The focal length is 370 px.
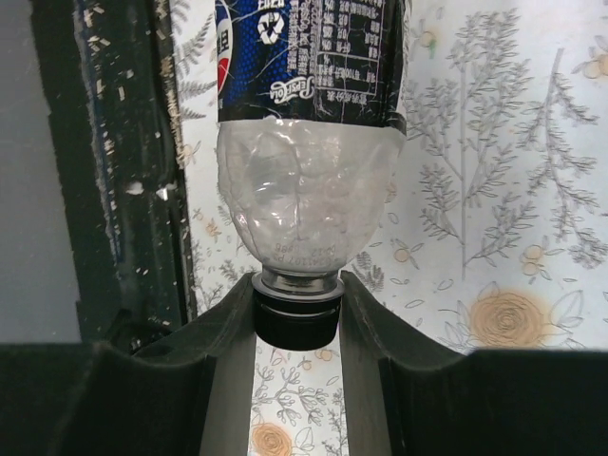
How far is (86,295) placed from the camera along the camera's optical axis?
0.363 m

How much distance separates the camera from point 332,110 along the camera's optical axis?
91mm

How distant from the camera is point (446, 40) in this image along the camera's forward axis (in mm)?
212

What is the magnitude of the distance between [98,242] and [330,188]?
312 millimetres

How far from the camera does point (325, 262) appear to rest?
0.368ft

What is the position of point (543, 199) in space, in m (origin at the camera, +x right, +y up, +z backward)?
(0.138, 0.018, -0.212)

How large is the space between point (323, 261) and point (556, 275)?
18.0 centimetres

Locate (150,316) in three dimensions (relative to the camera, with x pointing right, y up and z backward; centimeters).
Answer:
(-14.2, -7.8, -34.3)

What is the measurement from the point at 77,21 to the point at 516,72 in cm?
32.5

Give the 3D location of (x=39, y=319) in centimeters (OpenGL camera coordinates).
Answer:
(-28.7, -9.5, -39.9)

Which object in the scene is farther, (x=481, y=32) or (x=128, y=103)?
(x=128, y=103)

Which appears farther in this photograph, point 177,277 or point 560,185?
point 177,277

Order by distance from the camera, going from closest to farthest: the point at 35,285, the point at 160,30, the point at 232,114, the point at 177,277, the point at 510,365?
1. the point at 510,365
2. the point at 232,114
3. the point at 160,30
4. the point at 177,277
5. the point at 35,285

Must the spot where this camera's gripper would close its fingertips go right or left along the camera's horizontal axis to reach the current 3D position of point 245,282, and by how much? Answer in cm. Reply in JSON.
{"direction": "left", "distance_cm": 1.9}

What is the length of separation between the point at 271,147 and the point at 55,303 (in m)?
0.391

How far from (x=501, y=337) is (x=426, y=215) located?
92mm

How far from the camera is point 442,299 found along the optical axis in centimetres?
24.5

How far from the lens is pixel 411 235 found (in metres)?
0.243

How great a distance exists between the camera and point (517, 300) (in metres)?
0.229

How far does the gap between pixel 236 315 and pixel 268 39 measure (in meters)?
0.069

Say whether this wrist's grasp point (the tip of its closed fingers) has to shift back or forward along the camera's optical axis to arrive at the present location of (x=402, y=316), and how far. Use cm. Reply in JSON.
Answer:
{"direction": "forward", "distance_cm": 10.8}

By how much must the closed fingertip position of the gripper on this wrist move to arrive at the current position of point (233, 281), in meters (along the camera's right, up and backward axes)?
(-0.055, -0.020, -0.150)

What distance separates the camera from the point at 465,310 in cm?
24.1

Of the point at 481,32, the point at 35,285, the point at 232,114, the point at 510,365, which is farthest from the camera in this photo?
the point at 35,285

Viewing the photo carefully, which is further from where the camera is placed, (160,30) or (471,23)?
(160,30)

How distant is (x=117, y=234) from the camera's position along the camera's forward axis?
13.14 inches

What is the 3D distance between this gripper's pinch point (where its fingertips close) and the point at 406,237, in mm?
118
